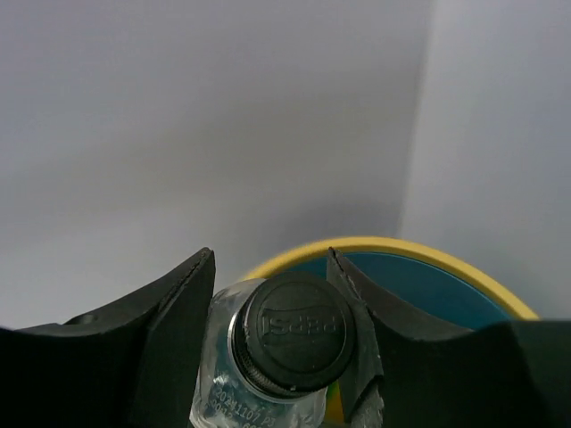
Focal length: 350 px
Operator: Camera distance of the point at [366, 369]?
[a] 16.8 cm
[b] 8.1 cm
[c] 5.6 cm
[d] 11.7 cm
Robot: [b] 8.1 cm
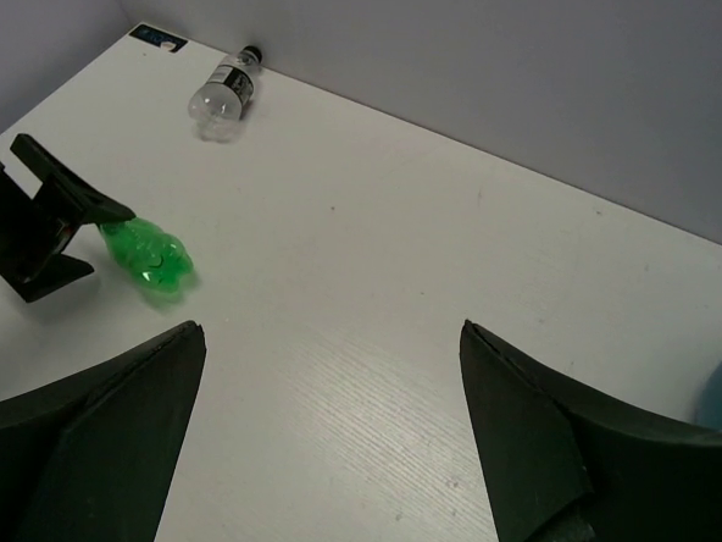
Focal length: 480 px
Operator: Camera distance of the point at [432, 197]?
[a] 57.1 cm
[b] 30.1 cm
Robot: [a] 57.1 cm
